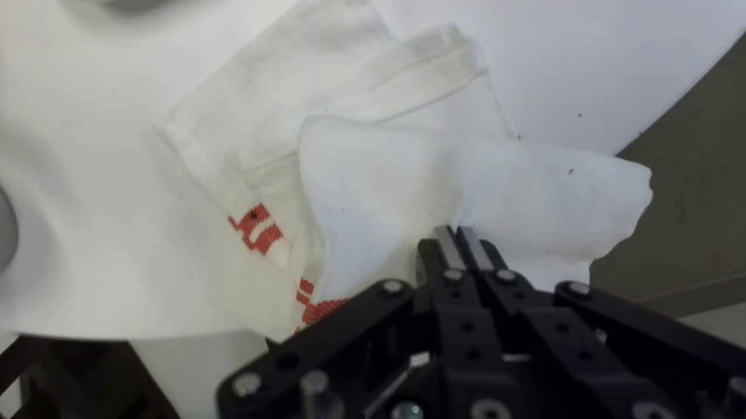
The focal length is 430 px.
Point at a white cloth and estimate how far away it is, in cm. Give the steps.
Pixel: (552, 199)
Opposite edges: (312, 209), (651, 194)
Size in pixels = sqrt((651 - 312)^2 + (209 - 194)^2) = 339 px
Real size: about 14.0 cm
Depth = focal length * real size / size in pixels = 430 * 14.0 / 339 = 17.8 cm
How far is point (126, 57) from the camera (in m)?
0.240
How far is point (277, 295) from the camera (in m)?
0.270
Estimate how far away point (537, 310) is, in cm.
10.5
